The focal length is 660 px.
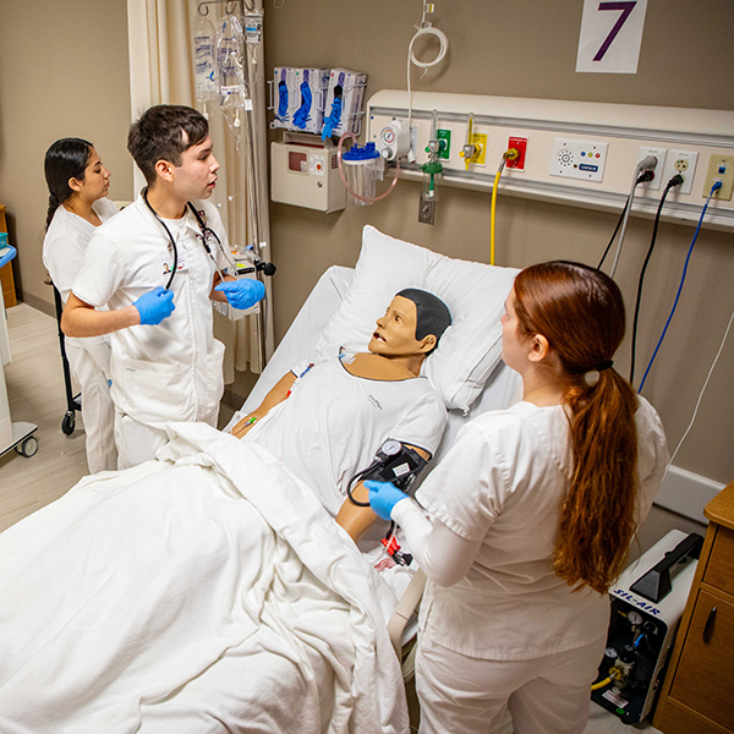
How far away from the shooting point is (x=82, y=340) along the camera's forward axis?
2.38 metres

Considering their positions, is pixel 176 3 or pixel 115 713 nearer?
pixel 115 713

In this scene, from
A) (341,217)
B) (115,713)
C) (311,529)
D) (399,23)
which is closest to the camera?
(115,713)

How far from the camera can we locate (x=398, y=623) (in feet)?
4.60

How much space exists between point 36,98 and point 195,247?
8.48 feet

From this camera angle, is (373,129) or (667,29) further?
(373,129)

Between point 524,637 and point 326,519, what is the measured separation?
1.83 ft

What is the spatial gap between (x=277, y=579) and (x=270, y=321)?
64.2 inches

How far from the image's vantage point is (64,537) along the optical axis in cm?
140

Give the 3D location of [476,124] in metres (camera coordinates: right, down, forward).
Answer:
(0.34, -0.76, 2.07)

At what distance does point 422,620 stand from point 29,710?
703mm

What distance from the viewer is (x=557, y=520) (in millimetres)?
1055

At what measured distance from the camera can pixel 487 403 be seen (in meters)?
2.02

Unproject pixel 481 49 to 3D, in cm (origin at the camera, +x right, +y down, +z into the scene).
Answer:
(36, -100, 207)

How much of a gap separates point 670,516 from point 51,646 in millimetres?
1802

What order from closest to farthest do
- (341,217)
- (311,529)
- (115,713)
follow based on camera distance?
(115,713) → (311,529) → (341,217)

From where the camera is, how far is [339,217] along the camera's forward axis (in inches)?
104

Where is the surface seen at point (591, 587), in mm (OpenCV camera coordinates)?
(389, 383, 1142)

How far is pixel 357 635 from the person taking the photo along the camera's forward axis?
137cm

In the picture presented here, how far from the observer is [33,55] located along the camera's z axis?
12.3 feet

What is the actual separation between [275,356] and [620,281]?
1.22 m

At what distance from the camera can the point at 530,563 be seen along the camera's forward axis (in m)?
1.13

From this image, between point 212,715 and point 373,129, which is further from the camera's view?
point 373,129
